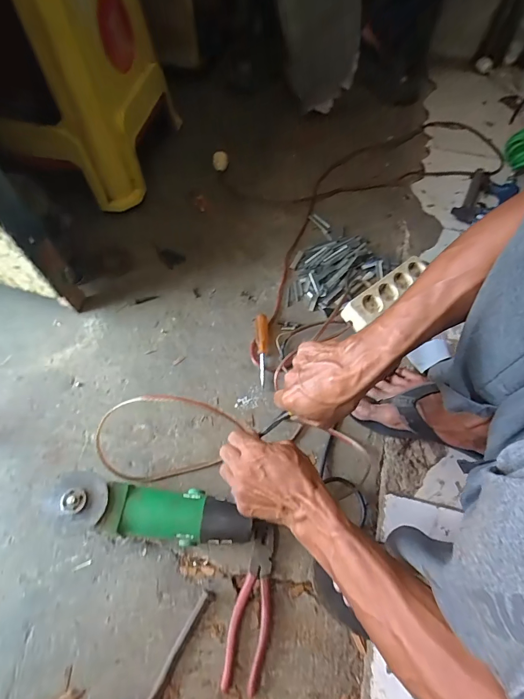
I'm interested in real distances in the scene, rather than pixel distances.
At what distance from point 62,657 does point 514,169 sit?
1272mm

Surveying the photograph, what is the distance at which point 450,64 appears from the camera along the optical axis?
47.61 inches

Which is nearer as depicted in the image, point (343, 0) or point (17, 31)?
point (17, 31)

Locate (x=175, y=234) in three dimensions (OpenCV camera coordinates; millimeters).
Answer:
(-182, -242, 783)

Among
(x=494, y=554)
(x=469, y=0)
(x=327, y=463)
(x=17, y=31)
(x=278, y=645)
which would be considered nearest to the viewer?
(x=494, y=554)

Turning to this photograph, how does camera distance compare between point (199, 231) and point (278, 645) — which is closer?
point (278, 645)

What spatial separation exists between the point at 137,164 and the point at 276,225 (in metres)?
0.32

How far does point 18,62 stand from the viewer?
75.3 centimetres

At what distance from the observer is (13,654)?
17.98 inches

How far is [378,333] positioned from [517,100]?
120.5cm

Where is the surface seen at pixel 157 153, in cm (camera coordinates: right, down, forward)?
(-26.4, -49.7, 94.3)

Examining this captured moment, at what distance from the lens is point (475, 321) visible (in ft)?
1.22

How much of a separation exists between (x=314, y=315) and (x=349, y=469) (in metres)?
0.29

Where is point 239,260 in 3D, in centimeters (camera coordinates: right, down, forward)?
(-4.7, -18.6, 77.5)

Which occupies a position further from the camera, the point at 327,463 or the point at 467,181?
the point at 467,181

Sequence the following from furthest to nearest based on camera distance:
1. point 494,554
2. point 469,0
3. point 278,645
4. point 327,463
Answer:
1. point 469,0
2. point 327,463
3. point 278,645
4. point 494,554

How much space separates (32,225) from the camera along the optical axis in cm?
52.9

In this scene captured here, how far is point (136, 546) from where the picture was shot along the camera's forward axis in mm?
519

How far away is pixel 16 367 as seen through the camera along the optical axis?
635mm

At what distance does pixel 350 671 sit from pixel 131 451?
1.360 ft

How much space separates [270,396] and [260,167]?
81.6cm

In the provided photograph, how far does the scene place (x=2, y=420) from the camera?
0.59 meters

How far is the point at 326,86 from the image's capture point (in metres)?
1.07
